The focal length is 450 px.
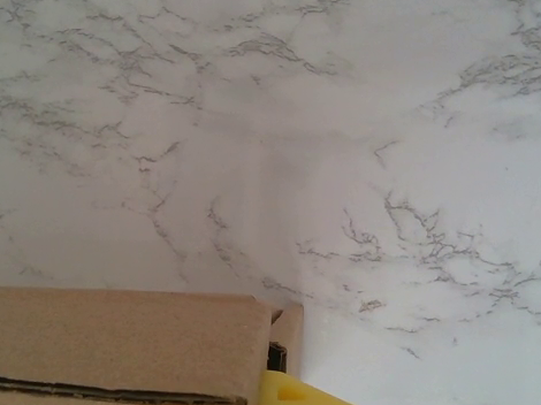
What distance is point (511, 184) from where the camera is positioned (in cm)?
25.3

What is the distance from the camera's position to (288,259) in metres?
0.262

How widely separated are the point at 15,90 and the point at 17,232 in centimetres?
9.2

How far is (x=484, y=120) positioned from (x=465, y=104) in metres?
0.013

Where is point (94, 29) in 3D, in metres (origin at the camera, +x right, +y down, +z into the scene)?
(-0.111, -0.109, 0.283)

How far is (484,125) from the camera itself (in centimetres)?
25.6

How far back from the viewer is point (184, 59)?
276mm

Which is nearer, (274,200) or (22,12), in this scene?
(274,200)

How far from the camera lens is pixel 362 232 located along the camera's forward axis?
0.259m

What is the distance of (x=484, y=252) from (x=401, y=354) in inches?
2.85

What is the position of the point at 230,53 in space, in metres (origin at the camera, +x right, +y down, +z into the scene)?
(-0.024, -0.089, 0.273)

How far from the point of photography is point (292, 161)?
0.871 ft

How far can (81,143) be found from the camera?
28.0 cm

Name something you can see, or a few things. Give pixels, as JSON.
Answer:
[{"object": "paper box", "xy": [53, 333]}]

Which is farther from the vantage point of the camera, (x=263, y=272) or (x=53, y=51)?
(x=53, y=51)

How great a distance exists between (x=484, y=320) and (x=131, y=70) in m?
0.251

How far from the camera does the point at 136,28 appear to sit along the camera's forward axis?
0.280 m
